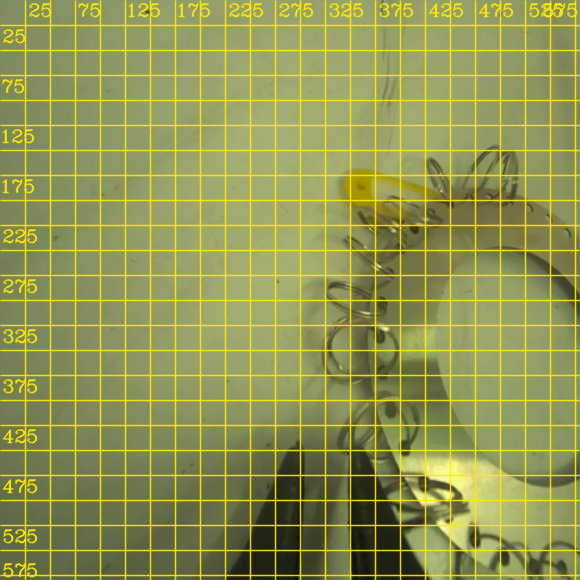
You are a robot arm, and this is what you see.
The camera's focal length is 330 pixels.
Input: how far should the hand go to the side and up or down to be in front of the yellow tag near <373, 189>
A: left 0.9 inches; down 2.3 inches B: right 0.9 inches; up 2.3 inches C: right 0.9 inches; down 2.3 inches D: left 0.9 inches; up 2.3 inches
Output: B
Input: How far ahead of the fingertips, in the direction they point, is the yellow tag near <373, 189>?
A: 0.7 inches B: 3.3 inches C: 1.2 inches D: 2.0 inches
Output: B
